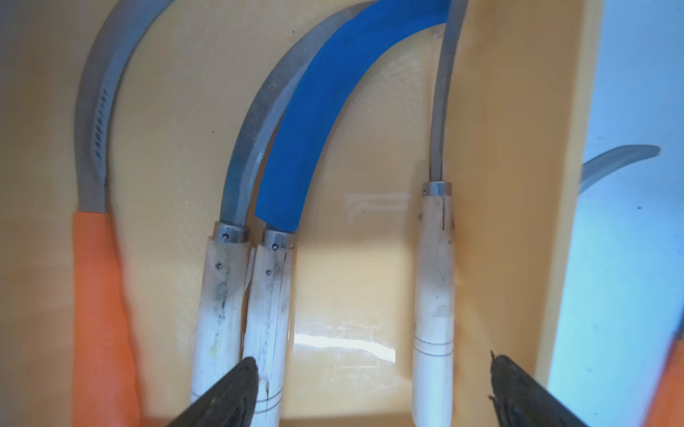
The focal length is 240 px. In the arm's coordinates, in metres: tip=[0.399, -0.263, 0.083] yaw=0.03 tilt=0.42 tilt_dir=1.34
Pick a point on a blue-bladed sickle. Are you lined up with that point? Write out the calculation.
Blue-bladed sickle: pixel (314, 129)
Going straight down, the gripper lands at: (344, 302)
Offset right in the image ≈ -0.017 m
Offset up in the image ≈ 0.096 m
Image right, in the arm's axes = (cos(yaw), sin(yaw)) = (cos(0.03), sin(0.03)) = (1.000, 0.030)
Image up, in the arm's axes = (-sin(yaw), cos(yaw)) = (-0.030, 1.000)
Move = offset right × image right + offset up × image up = -0.017 × (1.000, 0.030) + 0.096 × (-0.030, 1.000) = (-0.020, 0.095) m
New position = tip + move = (0.399, -0.263) + (-0.020, 0.095) = (0.379, -0.168) m
Length of the move = √((-0.020)² + 0.095²) = 0.097 m
Lined up (within 0.02 m)? 0.097 ≥ 0.02, so no
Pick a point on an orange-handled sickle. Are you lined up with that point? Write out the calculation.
Orange-handled sickle: pixel (100, 314)
Going straight down, the gripper lands at: (344, 302)
Offset right in the image ≈ -0.132 m
Offset up in the image ≈ 0.004 m
Image right, in the arm's axes = (cos(yaw), sin(yaw)) = (cos(0.03), sin(0.03)) = (1.000, 0.030)
Image up, in the arm's axes = (-sin(yaw), cos(yaw)) = (-0.030, 1.000)
Move = offset right × image right + offset up × image up = -0.132 × (1.000, 0.030) + 0.004 × (-0.030, 1.000) = (-0.132, 0.000) m
New position = tip + move = (0.399, -0.263) + (-0.132, 0.000) = (0.267, -0.263) m
Length of the move = √((-0.132)² + 0.000²) = 0.132 m
Lined up (within 0.02 m)? 0.132 ≥ 0.02, so no
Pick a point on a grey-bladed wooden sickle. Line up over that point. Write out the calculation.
Grey-bladed wooden sickle: pixel (221, 306)
Going straight down, the gripper lands at: (344, 302)
Offset right in the image ≈ -0.068 m
Offset up in the image ≈ 0.007 m
Image right, in the arm's axes = (cos(yaw), sin(yaw)) = (cos(0.03), sin(0.03)) = (1.000, 0.030)
Image up, in the arm's axes = (-sin(yaw), cos(yaw)) = (-0.030, 1.000)
Move = offset right × image right + offset up × image up = -0.068 × (1.000, 0.030) + 0.007 × (-0.030, 1.000) = (-0.068, 0.005) m
New position = tip + move = (0.399, -0.263) + (-0.068, 0.005) = (0.331, -0.258) m
Length of the move = √((-0.068)² + 0.005²) = 0.068 m
Lined up to begin with (within 0.02 m)? 0.068 ≥ 0.02, so no
